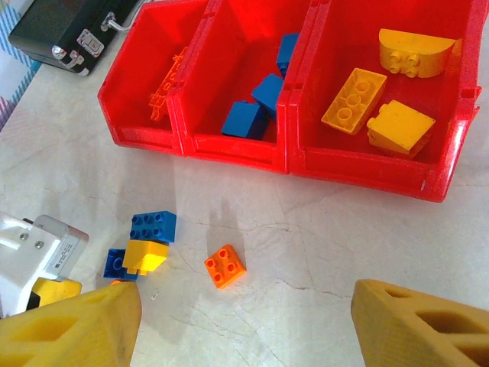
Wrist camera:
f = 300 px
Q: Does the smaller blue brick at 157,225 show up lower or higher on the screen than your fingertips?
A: In the shot, the smaller blue brick at 157,225 appears higher than the fingertips.
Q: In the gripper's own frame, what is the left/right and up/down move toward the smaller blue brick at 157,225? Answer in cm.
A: In the end effector's frame, pointing the fingers straight at the smaller blue brick at 157,225 calls for a shift of 9.3 centimeters left and 11.2 centimeters down.
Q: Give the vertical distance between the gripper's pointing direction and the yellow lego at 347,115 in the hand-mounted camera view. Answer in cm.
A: Shift 0.7 centimeters up to line up.
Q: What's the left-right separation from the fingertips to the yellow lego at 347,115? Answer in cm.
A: About 9.6 centimeters right.
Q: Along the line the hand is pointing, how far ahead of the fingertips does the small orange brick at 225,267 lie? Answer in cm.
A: Looks like 15.5 centimeters.
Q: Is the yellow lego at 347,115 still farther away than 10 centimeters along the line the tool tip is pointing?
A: Yes
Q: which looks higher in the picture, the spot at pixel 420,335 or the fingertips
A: The fingertips are higher in the picture.
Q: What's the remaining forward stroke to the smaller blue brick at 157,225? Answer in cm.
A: About 20.4 centimeters along the axis.
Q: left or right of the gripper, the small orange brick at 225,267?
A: For the small orange brick at 225,267, it's left.
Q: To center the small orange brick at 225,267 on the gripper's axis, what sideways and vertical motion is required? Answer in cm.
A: To line the gripper up with the small orange brick at 225,267 in its own frame, it should move 1.7 centimeters left and 12.5 centimeters down.
